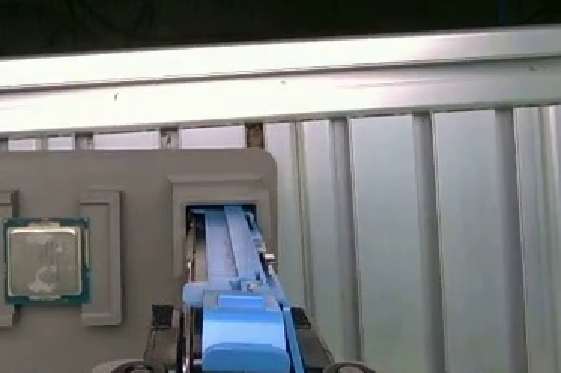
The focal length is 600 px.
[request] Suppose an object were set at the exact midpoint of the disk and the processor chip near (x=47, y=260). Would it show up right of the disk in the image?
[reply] no
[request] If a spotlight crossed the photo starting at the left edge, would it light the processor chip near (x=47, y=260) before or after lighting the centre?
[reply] before
